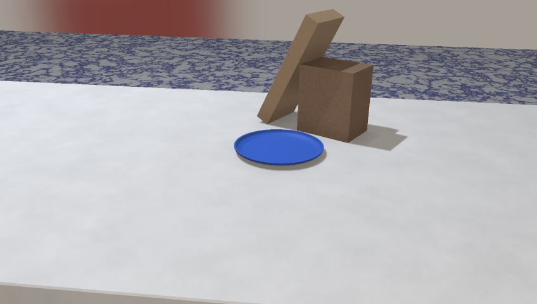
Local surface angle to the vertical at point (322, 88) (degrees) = 0 deg
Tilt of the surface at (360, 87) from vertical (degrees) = 0 deg
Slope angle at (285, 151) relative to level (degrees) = 0 deg
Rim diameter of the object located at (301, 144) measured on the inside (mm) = 147 millimeters
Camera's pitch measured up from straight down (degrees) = 67 deg
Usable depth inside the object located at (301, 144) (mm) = 8 millimeters
